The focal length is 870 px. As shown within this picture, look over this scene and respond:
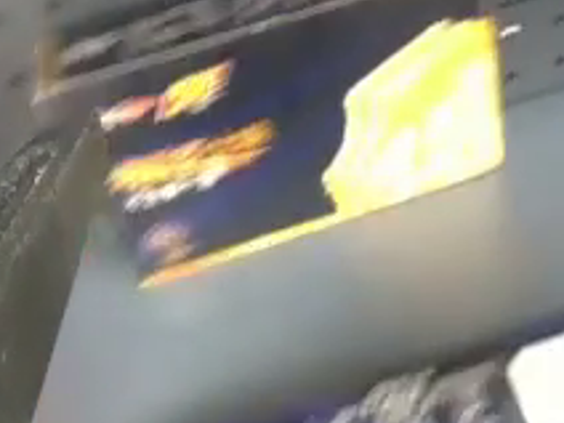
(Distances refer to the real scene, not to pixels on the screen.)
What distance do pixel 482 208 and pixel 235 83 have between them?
0.125 meters

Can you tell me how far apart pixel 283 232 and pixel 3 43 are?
0.135 metres

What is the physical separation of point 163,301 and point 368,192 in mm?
99

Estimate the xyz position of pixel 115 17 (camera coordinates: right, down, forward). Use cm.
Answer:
(-6.5, -7.7, 35.4)

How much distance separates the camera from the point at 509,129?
0.403 m

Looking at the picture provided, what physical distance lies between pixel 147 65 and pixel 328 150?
0.084 m

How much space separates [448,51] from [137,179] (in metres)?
0.133

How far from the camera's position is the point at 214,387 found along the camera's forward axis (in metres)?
0.354

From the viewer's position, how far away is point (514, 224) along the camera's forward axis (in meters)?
0.371

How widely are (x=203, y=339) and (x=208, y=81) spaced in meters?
0.108

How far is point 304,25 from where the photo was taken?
0.321 metres

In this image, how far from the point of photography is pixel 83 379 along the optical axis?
14.47 inches

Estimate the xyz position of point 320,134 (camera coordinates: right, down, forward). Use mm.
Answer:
(17, -31, 354)

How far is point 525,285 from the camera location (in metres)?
0.355

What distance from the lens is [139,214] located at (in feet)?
1.184

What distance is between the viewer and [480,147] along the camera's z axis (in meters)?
0.377

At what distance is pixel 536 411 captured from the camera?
181mm

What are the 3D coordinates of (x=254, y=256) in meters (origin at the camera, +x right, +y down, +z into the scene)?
(-0.011, 0.020, 0.384)
